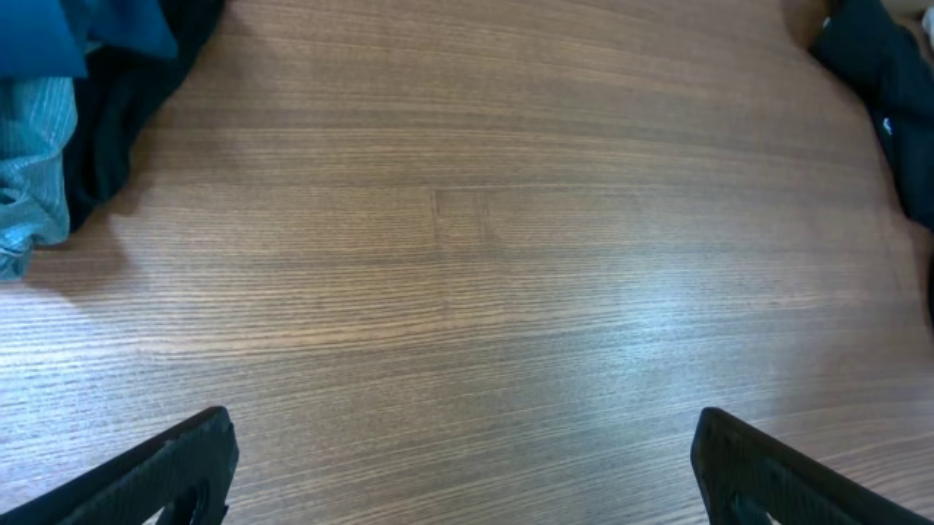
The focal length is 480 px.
If someone looks at a mirrored copy of this photo, which side, left or right, should they search for the blue garment at column 37, row 99?
Right
Suppose you stand behind the camera facing the same way. Which shoulder, left or right, is the black garment at column 132, row 82 farther from?
Right
Would the blue garment at column 37, row 99 have to move rightward in the picture to reach its centre?
Yes
